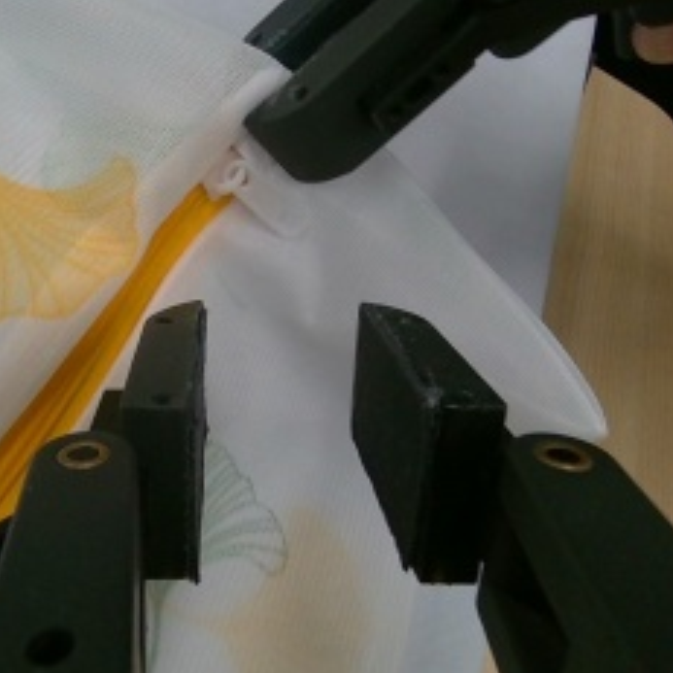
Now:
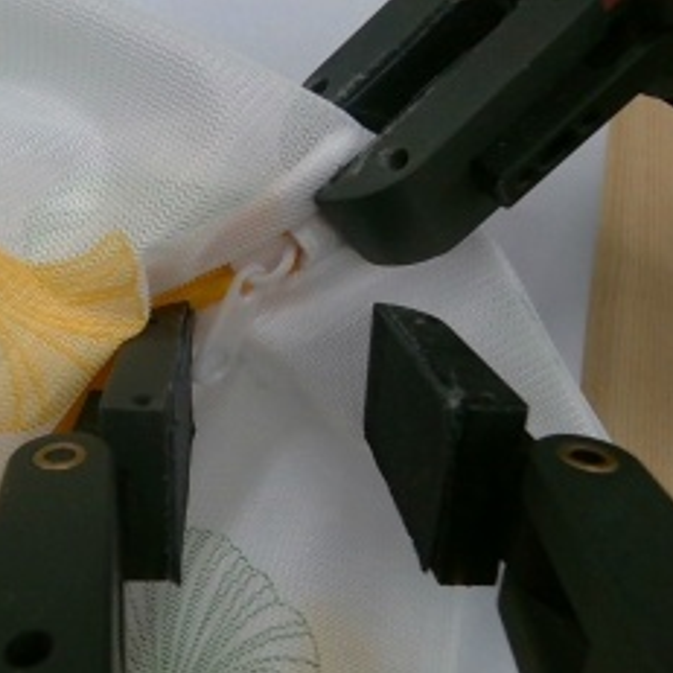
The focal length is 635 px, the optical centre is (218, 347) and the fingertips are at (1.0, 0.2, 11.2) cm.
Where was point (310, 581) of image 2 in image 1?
[287, 489]
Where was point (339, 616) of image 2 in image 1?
[308, 518]
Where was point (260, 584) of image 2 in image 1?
[242, 485]
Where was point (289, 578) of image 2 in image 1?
[269, 484]
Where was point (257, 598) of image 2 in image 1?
[238, 497]
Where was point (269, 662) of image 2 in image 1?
[243, 549]
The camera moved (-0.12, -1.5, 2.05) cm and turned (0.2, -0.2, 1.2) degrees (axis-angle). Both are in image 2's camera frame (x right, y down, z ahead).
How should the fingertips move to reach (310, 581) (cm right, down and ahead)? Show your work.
In image 1: (287, 489)
Lens distortion: small
Corrected for the turn = (287, 489) rotated by (-0.2, 0.2, -1.2) degrees = (292, 490)
Parallax in y = 490 - 581 = -91 px
Pixels from centre = 490 - 347 = 143 px
Depth = (focal length · move down - pixels from centre · move ahead) / parallax = (635 · (-1.5) - 143 · 2.05) / (-91) = (-952.5 - 293.15) / (-91) = -1245.65 / (-91) = 13.7 cm
Right of the camera = (x - centre x) · depth / focal length = (310 - 218) · 13.7 / 635 = 2.0 cm
Down from the camera = (y - centre y) · depth / focal length = (581 - 347) · 13.7 / 635 = 5.0 cm
From the fingertips = (right, down, depth) - fingertips = (2.0, 5.0, 13.7) - (1.0, 0.2, 11.2) = (1.0, 4.8, 2.5) cm
Between the fingers? no
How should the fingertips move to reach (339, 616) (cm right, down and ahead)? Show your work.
In image 1: (308, 518)
Lens distortion: small
Corrected for the turn = (308, 518) rotated by (-0.2, 0.2, -1.2) degrees = (314, 519)
Parallax in y = 519 - 616 = -97 px
Pixels from centre = 519 - 347 = 172 px
Depth = (focal length · move down - pixels from centre · move ahead) / parallax = (635 · (-1.5) - 172 · 2.05) / (-97) = (-952.5 - 352.6) / (-97) = -1305.1 / (-97) = 13.5 cm
Right of the camera = (x - centre x) · depth / focal length = (339 - 218) · 13.5 / 635 = 2.6 cm
Down from the camera = (y - centre y) · depth / focal length = (616 - 347) · 13.5 / 635 = 5.7 cm
From the fingertips = (right, down, depth) - fingertips = (2.6, 5.7, 13.5) - (1.0, 0.2, 11.2) = (1.6, 5.5, 2.3) cm
Between the fingers? no
